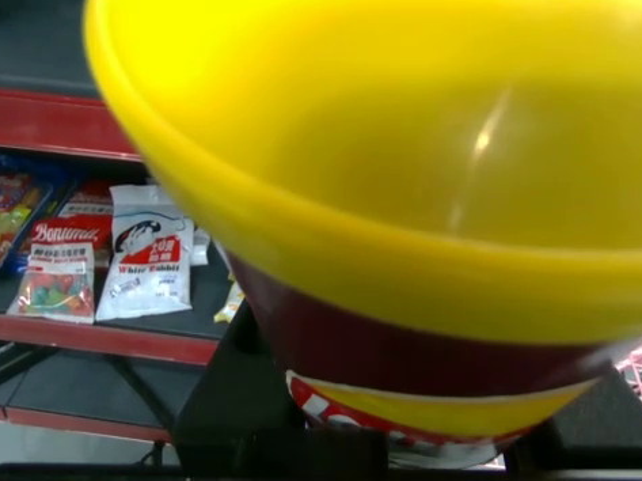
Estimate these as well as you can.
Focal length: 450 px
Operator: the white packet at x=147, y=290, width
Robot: 11.5 cm
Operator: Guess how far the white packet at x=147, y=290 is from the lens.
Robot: 66.0 cm
